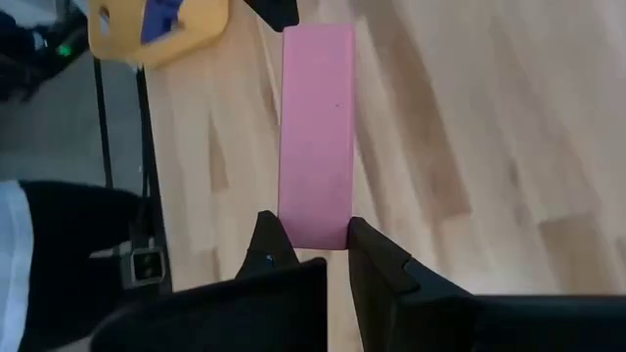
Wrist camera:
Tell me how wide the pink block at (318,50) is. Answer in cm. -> About 2.4 centimeters.
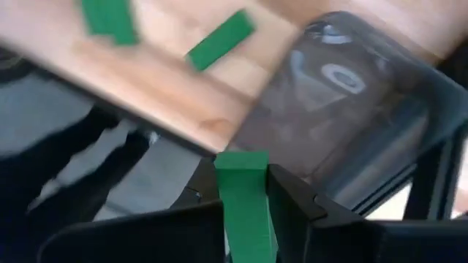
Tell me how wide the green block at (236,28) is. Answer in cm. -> About 2.4 centimeters.
